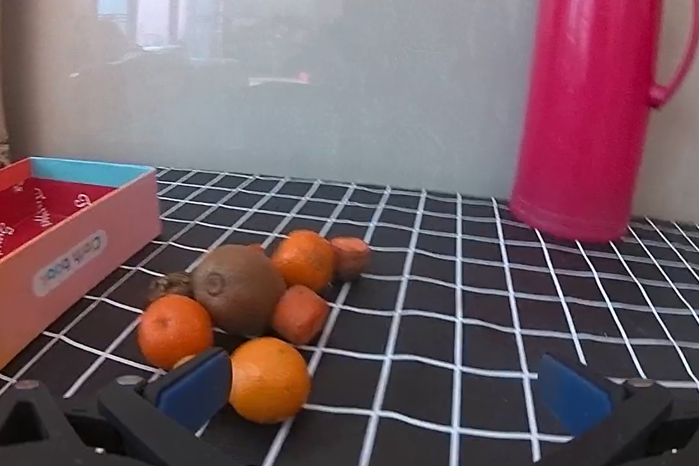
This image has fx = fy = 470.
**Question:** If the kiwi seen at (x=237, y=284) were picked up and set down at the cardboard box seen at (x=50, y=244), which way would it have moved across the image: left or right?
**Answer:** Left

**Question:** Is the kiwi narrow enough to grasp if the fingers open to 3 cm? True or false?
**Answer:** False

